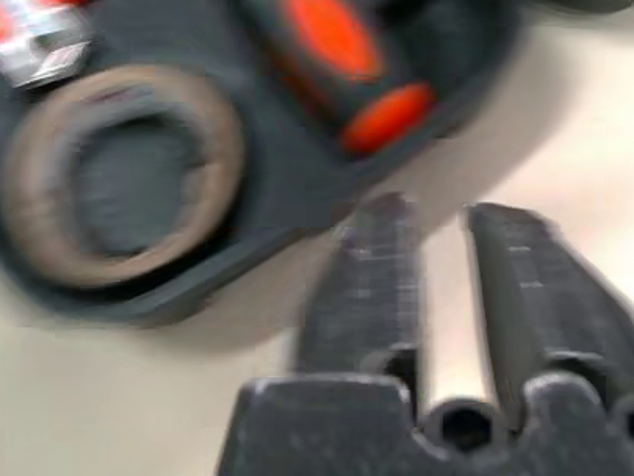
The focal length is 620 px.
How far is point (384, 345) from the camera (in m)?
0.067
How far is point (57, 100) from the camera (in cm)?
14.8
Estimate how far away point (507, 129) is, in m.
0.169
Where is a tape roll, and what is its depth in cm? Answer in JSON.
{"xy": [41, 218], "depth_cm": 13.9}
